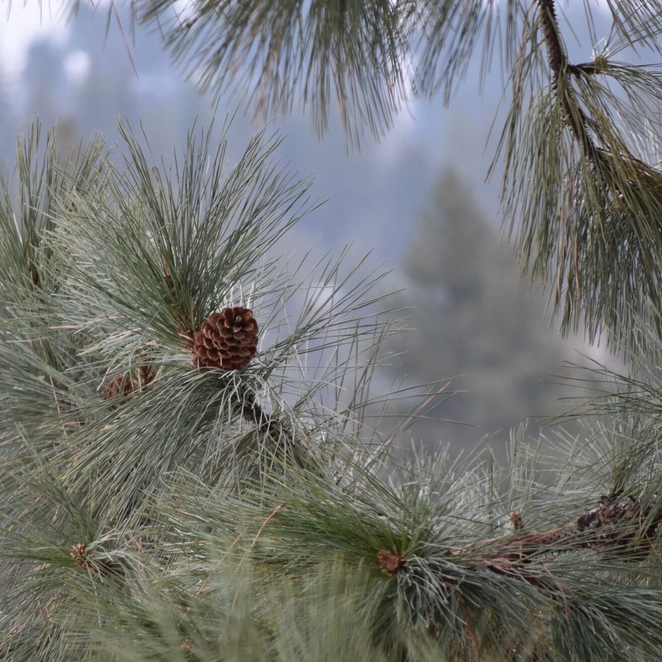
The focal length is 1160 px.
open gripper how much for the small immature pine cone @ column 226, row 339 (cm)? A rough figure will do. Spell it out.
seven centimetres
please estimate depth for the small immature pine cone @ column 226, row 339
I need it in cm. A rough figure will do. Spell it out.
one hundred twenty-eight centimetres
